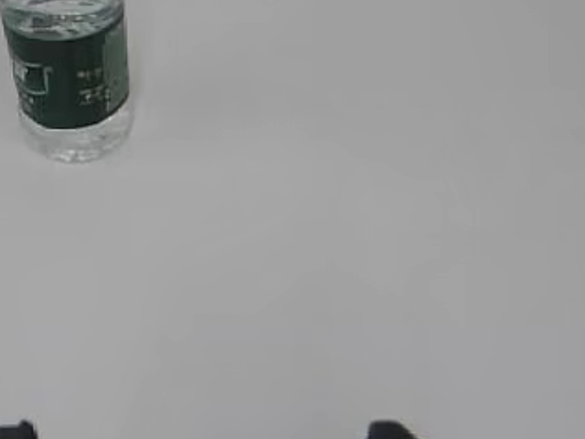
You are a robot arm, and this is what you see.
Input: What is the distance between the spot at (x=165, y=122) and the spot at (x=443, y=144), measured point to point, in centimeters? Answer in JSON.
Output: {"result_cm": 15.2}
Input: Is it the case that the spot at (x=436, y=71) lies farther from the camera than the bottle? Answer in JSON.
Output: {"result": true}
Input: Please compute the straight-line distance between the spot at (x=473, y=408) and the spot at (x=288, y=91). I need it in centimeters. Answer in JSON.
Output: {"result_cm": 21.3}
